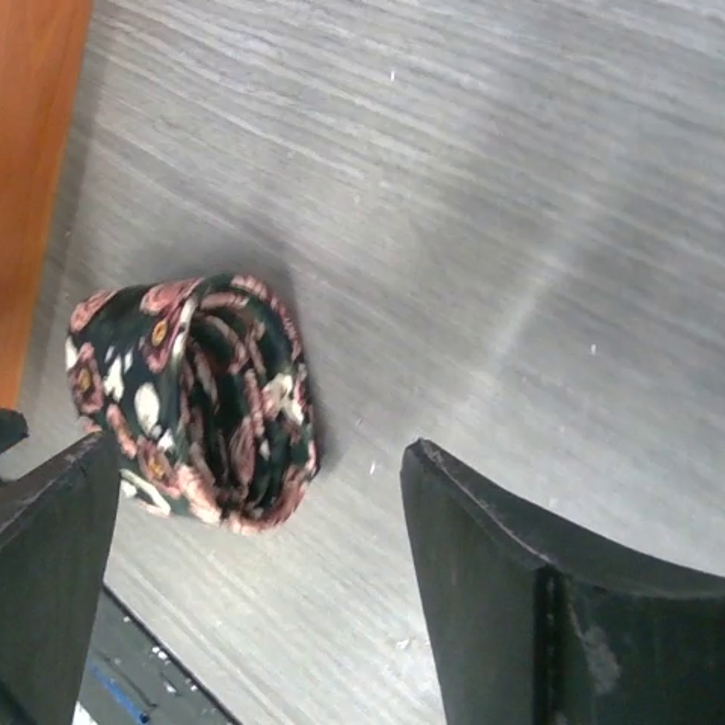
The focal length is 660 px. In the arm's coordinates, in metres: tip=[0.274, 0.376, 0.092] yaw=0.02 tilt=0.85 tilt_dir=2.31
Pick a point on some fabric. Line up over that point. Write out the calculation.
Fabric: pixel (183, 348)
Going straight down, the gripper lands at: (410, 371)
Gap right in the picture ≈ -0.051 m
Gap up in the picture ≈ 0.011 m
Picture right, in the arm's axes = (cos(yaw), sin(yaw)) = (cos(0.02), sin(0.02)) = (1.000, 0.020)
Picture up, in the arm's axes = (-sin(yaw), cos(yaw)) = (-0.020, 1.000)
Move = gap right × picture right + gap up × picture up = -0.051 × (1.000, 0.020) + 0.011 × (-0.020, 1.000) = (-0.051, 0.010) m
New position = tip + move = (0.274, 0.376) + (-0.051, 0.010) = (0.223, 0.386) m
Distance to move = √((-0.051)² + 0.010²) = 0.052 m
Lined up before the move (within 0.02 m)? 0.052 ≥ 0.02, so no
